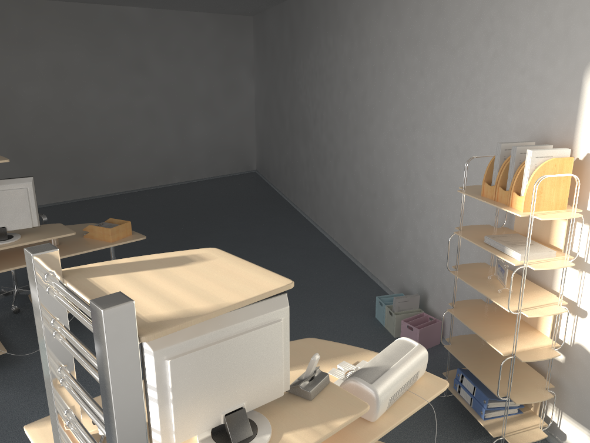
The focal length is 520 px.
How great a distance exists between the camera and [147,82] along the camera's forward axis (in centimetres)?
878

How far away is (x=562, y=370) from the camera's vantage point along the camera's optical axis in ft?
9.42

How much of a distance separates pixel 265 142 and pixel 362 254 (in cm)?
470

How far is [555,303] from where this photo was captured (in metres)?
2.69

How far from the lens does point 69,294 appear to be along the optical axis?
1342mm

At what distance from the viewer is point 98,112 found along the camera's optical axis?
8.33 m

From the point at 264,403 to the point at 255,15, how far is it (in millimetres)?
9056

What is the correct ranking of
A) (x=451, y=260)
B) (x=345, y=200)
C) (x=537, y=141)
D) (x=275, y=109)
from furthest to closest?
(x=275, y=109), (x=345, y=200), (x=451, y=260), (x=537, y=141)

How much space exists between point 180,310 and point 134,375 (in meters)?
0.19

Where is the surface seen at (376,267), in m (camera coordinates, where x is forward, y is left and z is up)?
(5.22, -0.81, -0.46)

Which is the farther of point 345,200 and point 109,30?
point 109,30

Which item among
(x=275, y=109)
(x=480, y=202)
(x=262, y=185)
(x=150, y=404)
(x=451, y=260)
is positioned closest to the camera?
(x=150, y=404)

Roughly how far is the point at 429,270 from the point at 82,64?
21.1 feet

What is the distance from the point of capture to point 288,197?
8.40 meters

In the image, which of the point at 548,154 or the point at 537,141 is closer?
the point at 548,154

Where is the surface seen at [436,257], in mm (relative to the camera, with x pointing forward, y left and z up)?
(4077, -1106, -280)

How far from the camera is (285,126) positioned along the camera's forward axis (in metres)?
8.23

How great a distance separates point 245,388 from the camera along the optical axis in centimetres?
172

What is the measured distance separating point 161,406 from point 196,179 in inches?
335

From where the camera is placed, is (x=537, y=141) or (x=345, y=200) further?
(x=345, y=200)

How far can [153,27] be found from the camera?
8.65 meters

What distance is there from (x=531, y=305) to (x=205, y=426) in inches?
71.7

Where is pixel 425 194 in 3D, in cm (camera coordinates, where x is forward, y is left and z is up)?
(416, -104, 22)
